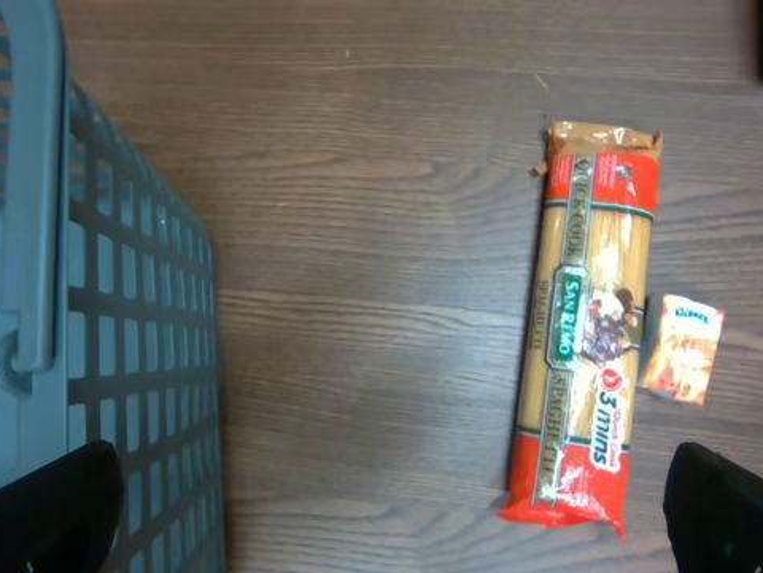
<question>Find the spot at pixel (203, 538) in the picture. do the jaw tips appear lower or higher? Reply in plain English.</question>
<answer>In the picture, the jaw tips appear higher than the spot at pixel (203, 538).</answer>
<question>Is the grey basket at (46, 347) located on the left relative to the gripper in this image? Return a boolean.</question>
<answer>true</answer>
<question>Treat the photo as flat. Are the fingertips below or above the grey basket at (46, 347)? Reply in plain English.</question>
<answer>In the photo, the fingertips are below the grey basket at (46, 347).</answer>
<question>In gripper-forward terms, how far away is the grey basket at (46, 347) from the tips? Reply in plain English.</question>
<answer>In the pointing direction, the distance still to close between the jaws and the grey basket at (46, 347) is 69 millimeters.</answer>
